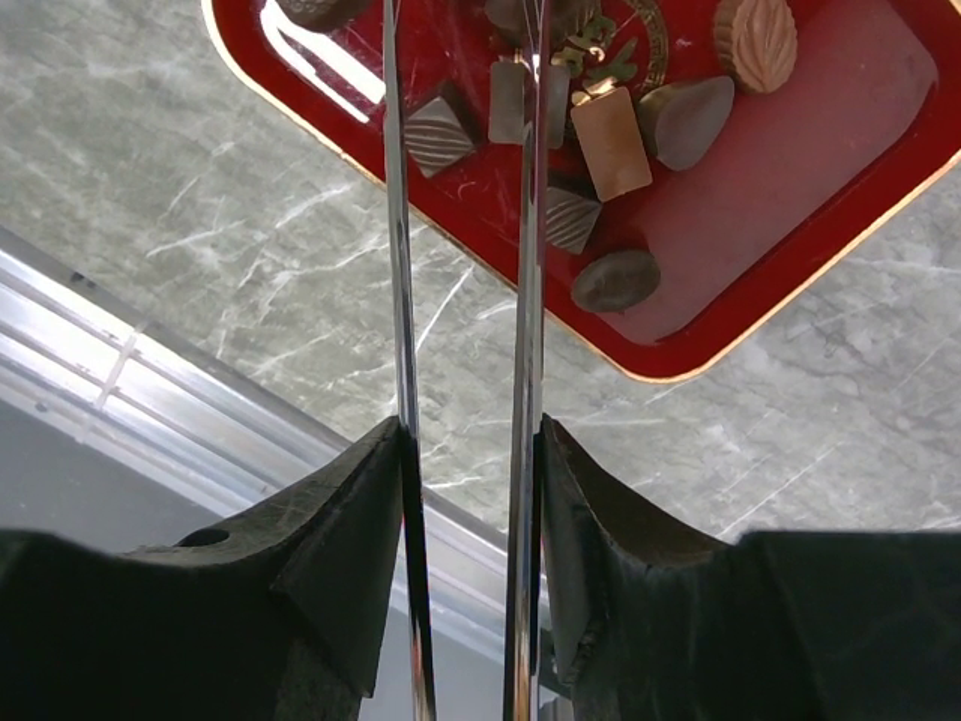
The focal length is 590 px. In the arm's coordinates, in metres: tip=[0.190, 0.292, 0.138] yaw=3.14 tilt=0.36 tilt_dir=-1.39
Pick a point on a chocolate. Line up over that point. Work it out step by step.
Chocolate: pixel (756, 33)
Spot straight below the gripper: (499, 272)
Offset right in the image ≈ 0.085 m
Offset up in the image ≈ 0.086 m
Image right, in the arm's axes = (cos(yaw), sin(yaw)) = (cos(3.14), sin(3.14)) = (-1.000, 0.002)
Image up, in the arm's axes = (-sin(yaw), cos(yaw)) = (-0.002, -1.000)
Move = offset right × image right + offset up × image up = 0.085 × (-1.000, 0.002) + 0.086 × (-0.002, -1.000) = (-0.085, -0.086) m
Goal = tip + move = (0.190, 0.292) + (-0.085, -0.086) = (0.105, 0.206) m
Length of the move = √((-0.085)² + (-0.086)²) = 0.121 m
Already lined up (within 0.02 m)? 0.121 ≥ 0.02, so no
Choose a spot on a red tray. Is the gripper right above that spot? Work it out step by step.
Red tray: pixel (816, 161)
Spot straight below the gripper: (499, 272)
Offset right in the image ≈ 0.122 m
Offset up in the image ≈ 0.041 m
Image right, in the arm's axes = (cos(yaw), sin(yaw)) = (cos(3.14), sin(3.14)) = (-1.000, 0.002)
Image up, in the arm's axes = (-sin(yaw), cos(yaw)) = (-0.002, -1.000)
Move = offset right × image right + offset up × image up = 0.122 × (-1.000, 0.002) + 0.041 × (-0.002, -1.000) = (-0.122, -0.041) m
Goal = tip + move = (0.190, 0.292) + (-0.122, -0.041) = (0.068, 0.251) m
Length of the move = √((-0.122)² + (-0.041)²) = 0.129 m
Lined up (within 0.02 m)? 0.129 ≥ 0.02, so no
